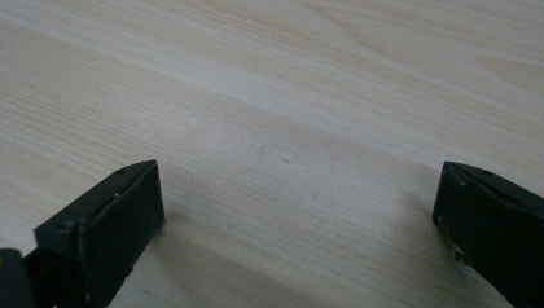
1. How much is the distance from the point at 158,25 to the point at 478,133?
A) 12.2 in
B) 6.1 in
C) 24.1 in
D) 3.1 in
B
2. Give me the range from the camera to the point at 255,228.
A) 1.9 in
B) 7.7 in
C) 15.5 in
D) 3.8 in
D
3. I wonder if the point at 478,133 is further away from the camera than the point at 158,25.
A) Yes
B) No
B
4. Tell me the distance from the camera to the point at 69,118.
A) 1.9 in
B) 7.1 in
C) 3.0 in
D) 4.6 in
D
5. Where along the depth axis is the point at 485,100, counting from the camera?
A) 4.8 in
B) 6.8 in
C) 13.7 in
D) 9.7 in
A
